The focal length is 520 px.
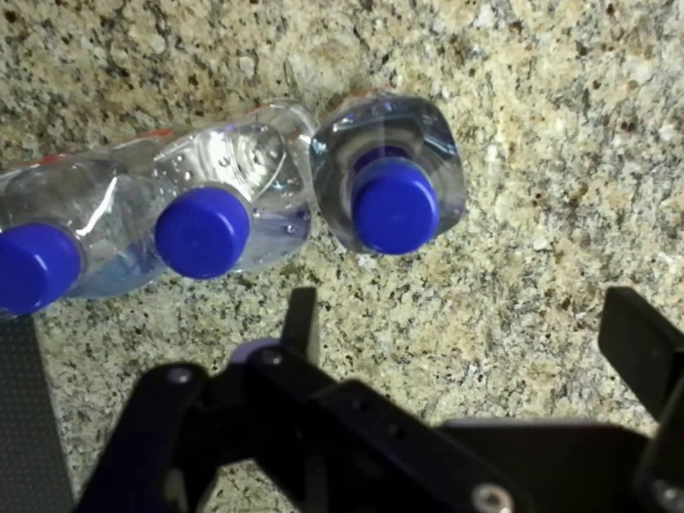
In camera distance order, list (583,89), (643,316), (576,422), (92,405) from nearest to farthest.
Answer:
1. (576,422)
2. (643,316)
3. (583,89)
4. (92,405)

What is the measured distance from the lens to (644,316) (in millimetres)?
133

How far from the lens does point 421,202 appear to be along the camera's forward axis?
172 millimetres

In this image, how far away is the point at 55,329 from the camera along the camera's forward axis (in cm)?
40.6

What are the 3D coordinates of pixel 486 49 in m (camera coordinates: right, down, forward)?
(0.089, -0.128, 0.320)

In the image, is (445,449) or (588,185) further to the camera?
(588,185)

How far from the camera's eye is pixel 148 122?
34.6 centimetres

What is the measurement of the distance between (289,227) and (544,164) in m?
0.204

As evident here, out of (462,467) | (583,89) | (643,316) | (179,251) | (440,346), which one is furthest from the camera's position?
(440,346)

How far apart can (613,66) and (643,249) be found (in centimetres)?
12.9

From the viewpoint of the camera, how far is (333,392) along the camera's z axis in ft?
0.314

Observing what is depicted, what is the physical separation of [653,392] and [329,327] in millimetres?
281

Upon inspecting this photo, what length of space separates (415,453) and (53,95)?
355 millimetres

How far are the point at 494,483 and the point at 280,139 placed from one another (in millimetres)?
174

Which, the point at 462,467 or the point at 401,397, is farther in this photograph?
the point at 401,397

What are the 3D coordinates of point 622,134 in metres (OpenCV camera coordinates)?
(0.183, -0.080, 0.333)

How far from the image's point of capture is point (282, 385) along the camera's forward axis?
0.106 meters

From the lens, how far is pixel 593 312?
380 mm

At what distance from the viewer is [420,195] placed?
171mm

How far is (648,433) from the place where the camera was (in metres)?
0.415

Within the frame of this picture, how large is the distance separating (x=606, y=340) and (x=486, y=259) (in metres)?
0.218

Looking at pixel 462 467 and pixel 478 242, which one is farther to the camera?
pixel 478 242

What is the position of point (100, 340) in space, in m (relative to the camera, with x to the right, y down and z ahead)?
(-0.184, 0.064, 0.408)
